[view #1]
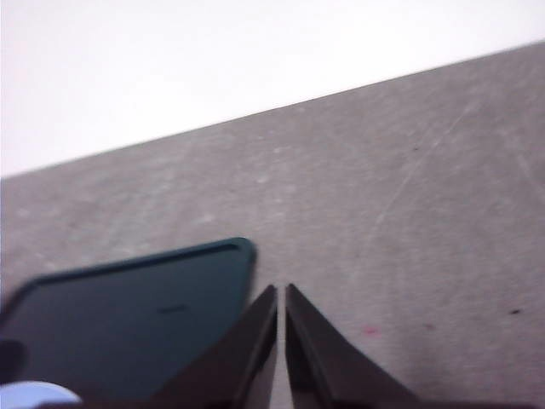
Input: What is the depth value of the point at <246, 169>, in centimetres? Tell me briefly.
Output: It's about 52.0 centimetres away.
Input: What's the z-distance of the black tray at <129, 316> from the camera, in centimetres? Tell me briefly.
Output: The black tray at <129, 316> sits about 32.0 centimetres away.
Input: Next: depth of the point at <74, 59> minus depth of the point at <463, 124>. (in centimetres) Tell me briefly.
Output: 20.0 centimetres more distance.
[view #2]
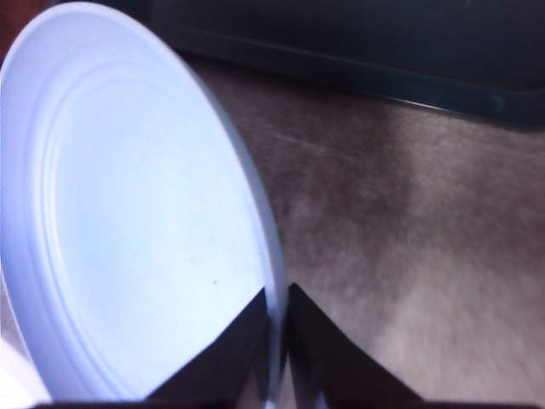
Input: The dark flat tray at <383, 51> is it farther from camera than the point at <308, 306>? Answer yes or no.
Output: yes
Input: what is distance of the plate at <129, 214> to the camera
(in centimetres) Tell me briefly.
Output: The plate at <129, 214> sits about 17.2 centimetres away.
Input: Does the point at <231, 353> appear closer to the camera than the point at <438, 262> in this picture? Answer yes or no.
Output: yes
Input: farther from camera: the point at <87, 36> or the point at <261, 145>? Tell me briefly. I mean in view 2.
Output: The point at <261, 145> is the more distant one.
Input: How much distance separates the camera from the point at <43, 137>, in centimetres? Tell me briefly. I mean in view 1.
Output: 74.1 centimetres, roughly.
